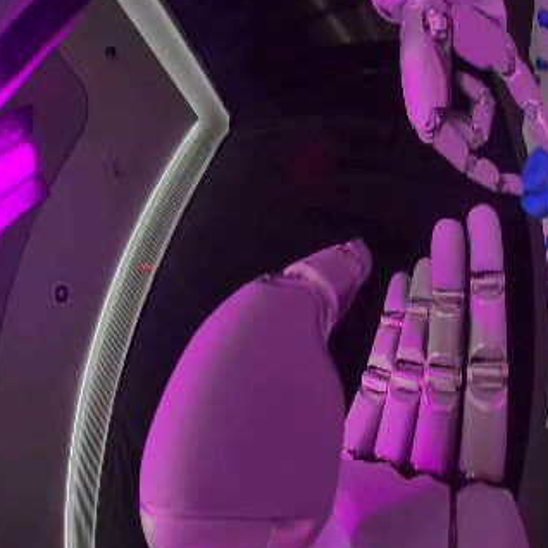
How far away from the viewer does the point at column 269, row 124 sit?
Around 156.7 cm.

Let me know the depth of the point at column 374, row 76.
131.5 cm.

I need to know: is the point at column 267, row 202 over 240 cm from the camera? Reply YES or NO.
NO

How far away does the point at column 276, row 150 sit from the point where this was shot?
135.5 cm, roughly.

